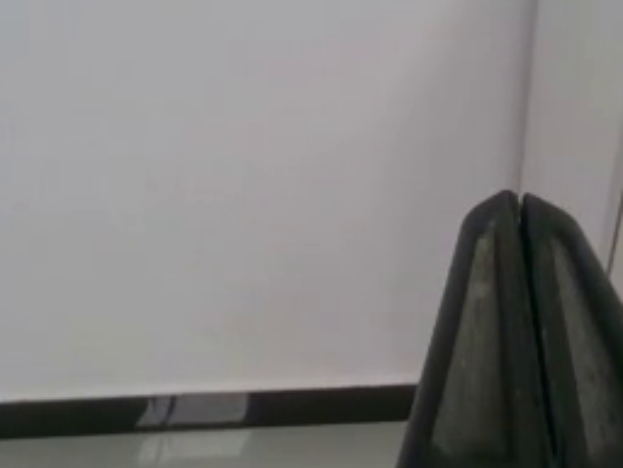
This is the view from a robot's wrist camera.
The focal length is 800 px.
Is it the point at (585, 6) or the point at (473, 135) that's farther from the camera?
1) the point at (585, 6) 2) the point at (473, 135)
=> 2)
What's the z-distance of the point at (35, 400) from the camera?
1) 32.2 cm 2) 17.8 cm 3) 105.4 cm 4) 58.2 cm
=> 3)
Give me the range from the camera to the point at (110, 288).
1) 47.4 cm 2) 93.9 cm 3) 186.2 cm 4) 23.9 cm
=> 2)
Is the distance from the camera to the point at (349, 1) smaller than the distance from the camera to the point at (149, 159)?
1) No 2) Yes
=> 2)
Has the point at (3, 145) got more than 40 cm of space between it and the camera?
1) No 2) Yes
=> 2)
